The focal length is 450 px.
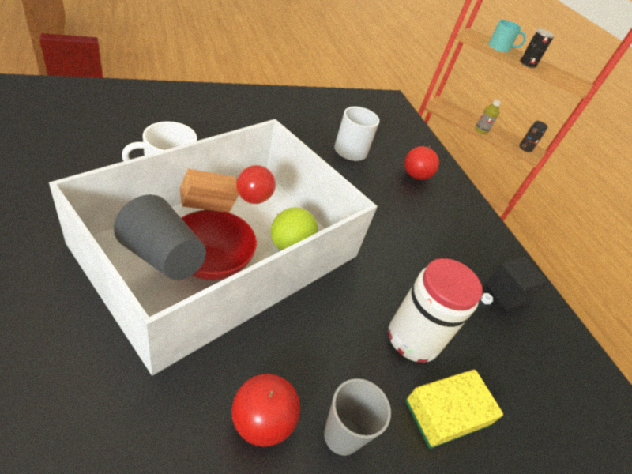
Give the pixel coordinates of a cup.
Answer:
[159,237]

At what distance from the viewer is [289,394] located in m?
0.51

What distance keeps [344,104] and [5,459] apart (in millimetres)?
967

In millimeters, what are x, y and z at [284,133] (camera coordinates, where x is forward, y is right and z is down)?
(788, -55, -183)

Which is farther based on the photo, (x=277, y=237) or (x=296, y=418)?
(x=277, y=237)

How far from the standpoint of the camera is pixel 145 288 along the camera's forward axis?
641 millimetres

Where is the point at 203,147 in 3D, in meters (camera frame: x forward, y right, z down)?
(0.721, -0.182, -0.145)

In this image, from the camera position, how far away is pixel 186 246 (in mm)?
554

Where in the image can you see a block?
(208, 190)

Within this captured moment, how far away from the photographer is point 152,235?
21.88 inches

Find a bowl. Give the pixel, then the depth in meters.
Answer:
(222, 242), 0.722 meters

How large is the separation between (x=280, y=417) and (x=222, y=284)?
0.17 meters

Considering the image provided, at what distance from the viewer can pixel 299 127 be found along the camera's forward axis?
1.02 m

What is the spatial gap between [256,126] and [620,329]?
5.575 feet

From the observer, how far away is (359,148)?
95.6 centimetres

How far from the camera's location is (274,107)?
1057 mm

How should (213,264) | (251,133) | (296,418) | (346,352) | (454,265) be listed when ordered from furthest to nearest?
(251,133) → (213,264) → (346,352) → (454,265) → (296,418)

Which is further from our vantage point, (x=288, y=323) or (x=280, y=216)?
(x=280, y=216)

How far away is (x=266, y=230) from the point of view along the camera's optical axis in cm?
77.2

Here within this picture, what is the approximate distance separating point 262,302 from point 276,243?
109 millimetres

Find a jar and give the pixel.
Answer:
(434, 310)
